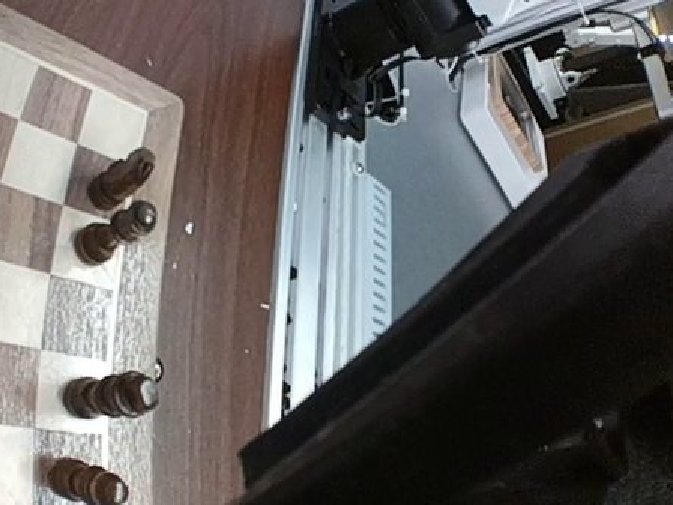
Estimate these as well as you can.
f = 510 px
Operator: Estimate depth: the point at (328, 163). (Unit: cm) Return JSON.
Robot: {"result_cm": 39.9}
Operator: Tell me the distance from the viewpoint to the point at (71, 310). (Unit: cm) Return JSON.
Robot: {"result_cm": 18.6}
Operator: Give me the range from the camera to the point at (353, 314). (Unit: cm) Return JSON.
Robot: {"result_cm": 37.4}
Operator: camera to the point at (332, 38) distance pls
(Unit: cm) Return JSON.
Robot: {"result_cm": 42.6}
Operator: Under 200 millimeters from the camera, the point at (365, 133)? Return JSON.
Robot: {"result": false}
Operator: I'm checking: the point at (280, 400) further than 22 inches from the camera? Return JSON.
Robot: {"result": false}
